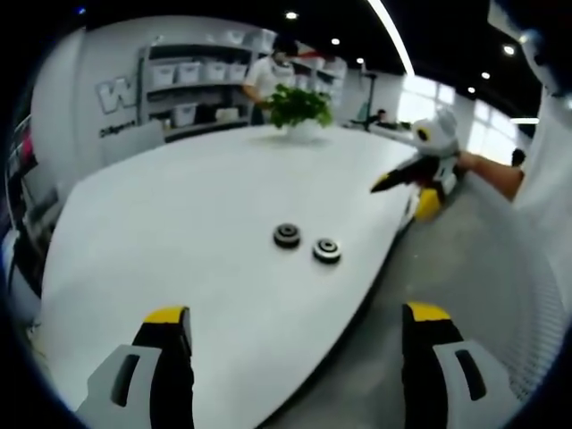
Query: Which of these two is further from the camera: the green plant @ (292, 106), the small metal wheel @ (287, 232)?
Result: The green plant.
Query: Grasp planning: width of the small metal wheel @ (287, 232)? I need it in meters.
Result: 0.039 meters.
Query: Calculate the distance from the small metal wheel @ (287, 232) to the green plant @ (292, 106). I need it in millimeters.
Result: 728 millimeters.
